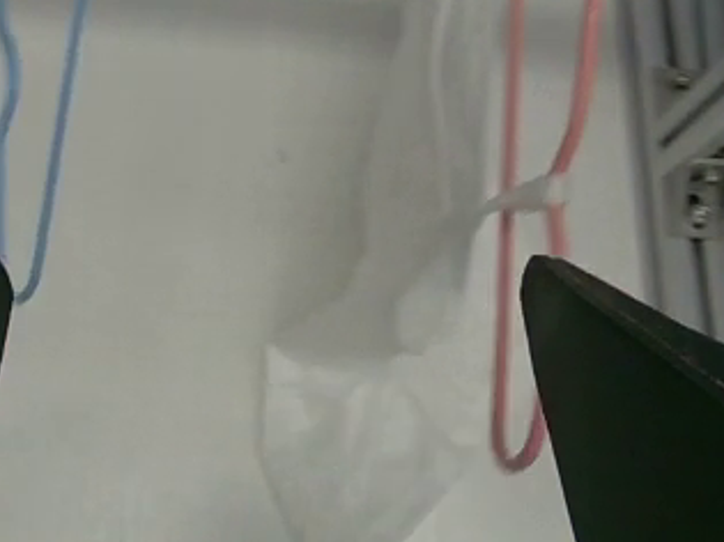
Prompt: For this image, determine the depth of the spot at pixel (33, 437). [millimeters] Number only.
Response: 548

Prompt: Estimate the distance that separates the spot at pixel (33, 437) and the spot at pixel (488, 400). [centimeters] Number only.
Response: 28.4

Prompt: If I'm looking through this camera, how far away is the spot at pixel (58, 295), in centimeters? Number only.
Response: 57.2

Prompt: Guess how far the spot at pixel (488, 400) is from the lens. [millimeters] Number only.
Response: 583

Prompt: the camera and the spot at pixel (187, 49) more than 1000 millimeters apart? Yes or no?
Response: no

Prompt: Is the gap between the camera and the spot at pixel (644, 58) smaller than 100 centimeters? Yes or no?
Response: yes

